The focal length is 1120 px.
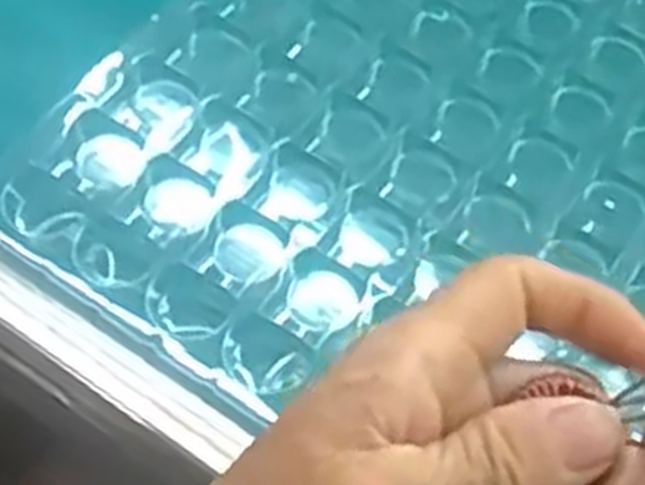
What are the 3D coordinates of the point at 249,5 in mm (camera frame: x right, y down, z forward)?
(-30, -98, 471)

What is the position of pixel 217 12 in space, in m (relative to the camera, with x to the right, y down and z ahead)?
(-0.043, -0.094, 0.464)

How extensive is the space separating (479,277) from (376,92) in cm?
20.0

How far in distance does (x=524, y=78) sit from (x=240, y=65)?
0.12m

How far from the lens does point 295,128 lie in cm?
44.0

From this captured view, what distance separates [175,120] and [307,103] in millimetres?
52

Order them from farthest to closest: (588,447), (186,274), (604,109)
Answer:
1. (604,109)
2. (186,274)
3. (588,447)

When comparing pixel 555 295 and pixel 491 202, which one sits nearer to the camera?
pixel 555 295

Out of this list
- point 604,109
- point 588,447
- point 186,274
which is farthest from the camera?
point 604,109

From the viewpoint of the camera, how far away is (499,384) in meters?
0.27

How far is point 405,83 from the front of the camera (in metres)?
0.46

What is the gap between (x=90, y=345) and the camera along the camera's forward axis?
424 mm

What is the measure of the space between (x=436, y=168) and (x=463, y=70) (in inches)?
2.08

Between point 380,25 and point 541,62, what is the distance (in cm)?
6.9

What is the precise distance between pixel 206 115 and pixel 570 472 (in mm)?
245

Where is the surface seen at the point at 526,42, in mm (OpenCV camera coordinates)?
(86, -84, 478)

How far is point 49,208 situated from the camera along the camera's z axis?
0.42 m

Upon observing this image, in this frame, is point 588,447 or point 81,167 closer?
point 588,447

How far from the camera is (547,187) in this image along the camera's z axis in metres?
0.44

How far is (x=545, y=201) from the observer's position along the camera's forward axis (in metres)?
0.43

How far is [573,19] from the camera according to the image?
0.49 meters

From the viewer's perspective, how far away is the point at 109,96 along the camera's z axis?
44.0 cm
